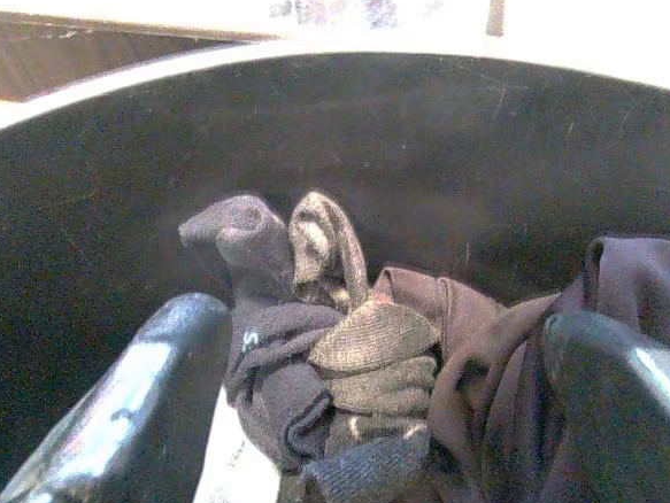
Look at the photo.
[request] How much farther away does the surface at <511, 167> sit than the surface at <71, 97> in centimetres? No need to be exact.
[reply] 3
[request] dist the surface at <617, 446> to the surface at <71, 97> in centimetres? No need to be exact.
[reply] 16
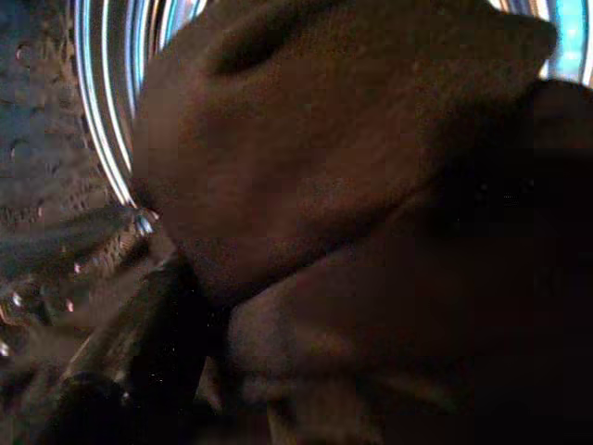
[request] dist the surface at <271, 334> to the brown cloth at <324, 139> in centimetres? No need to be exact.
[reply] 4
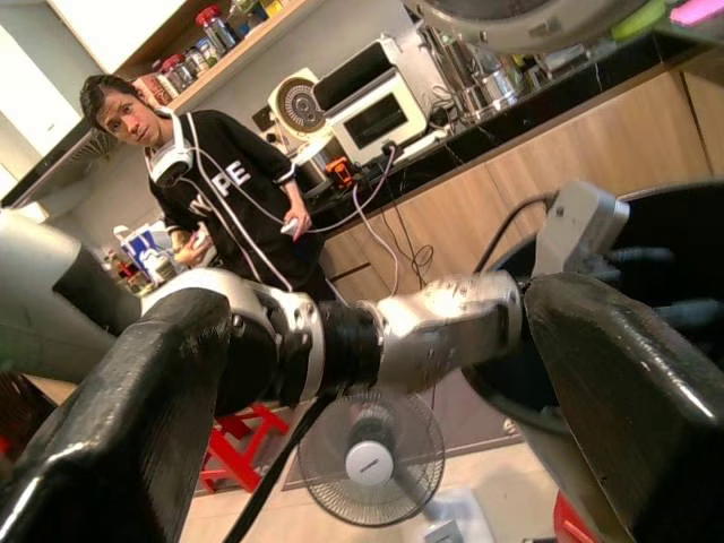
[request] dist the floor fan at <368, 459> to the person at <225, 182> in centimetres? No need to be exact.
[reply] 79
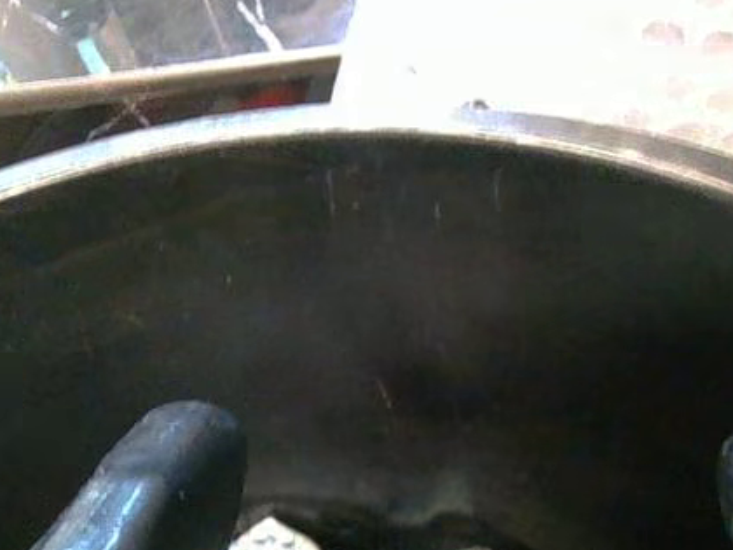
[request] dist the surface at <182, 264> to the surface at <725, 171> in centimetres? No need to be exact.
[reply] 12
